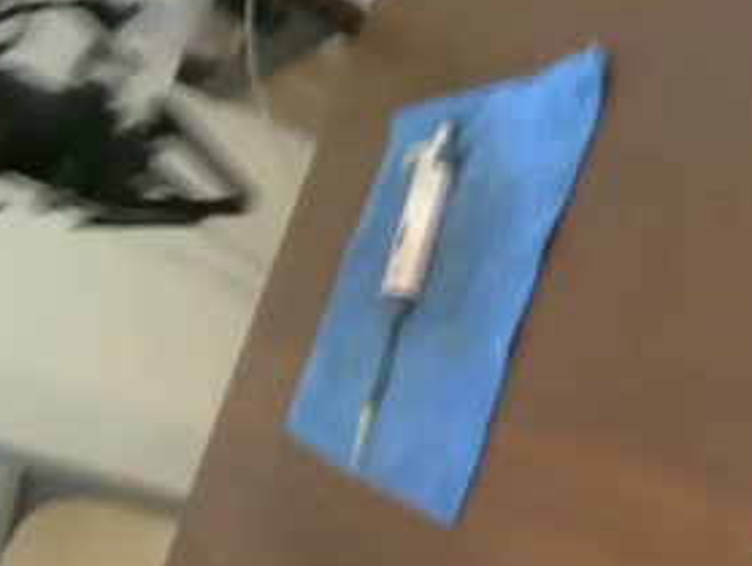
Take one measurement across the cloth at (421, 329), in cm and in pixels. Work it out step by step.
Physical size ≈ 31.0 cm
Edges: (369, 480), (508, 81)
Size in pixels = √((508 − 369)² + (480 − 81)²) = 423 px
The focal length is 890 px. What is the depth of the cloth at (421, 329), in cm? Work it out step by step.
Distance from the camera = focal length × physical size / size in pixels = 890 × 31.0 / 423 = 65.2 cm
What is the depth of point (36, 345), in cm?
181.2
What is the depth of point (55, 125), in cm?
47.5
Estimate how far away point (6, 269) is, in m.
1.79
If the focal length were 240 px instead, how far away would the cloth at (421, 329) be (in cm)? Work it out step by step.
Distance from the camera = focal length × physical size / size in pixels = 240 × 31.0 / 423 = 17.6 cm
